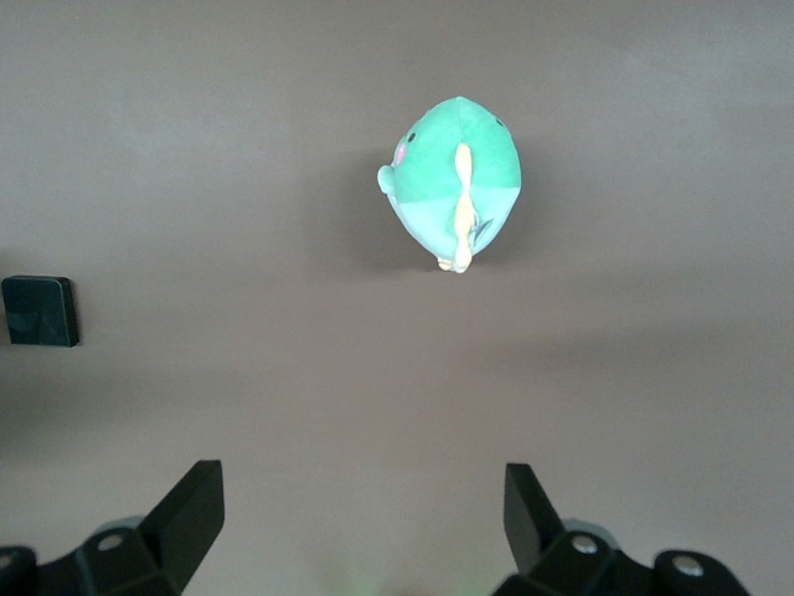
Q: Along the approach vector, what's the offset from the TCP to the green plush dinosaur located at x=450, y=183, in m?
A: The forward distance from the fingertips along the approach axis to the green plush dinosaur located at x=450, y=183 is 0.207 m.
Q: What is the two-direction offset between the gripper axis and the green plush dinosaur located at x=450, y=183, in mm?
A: In the gripper's own frame, pointing the fingers straight at the green plush dinosaur located at x=450, y=183 calls for a shift of 50 mm right and 123 mm up.
